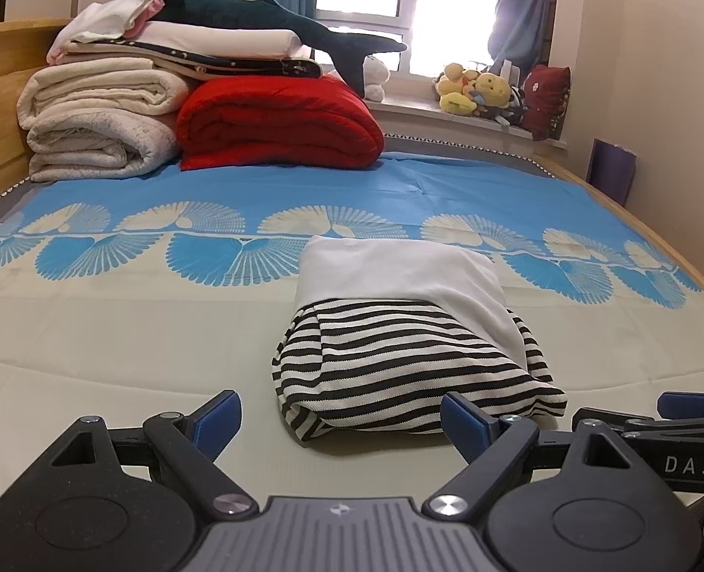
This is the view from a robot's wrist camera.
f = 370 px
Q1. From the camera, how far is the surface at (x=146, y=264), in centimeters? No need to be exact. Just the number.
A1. 52

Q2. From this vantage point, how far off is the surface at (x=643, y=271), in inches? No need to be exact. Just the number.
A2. 28

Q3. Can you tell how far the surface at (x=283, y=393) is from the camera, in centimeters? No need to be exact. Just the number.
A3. 30

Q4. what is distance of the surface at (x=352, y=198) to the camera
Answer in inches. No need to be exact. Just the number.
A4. 33

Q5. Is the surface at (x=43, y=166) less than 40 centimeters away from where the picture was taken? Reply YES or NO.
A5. NO

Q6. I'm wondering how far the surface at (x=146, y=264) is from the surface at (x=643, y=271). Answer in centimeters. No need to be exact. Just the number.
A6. 107

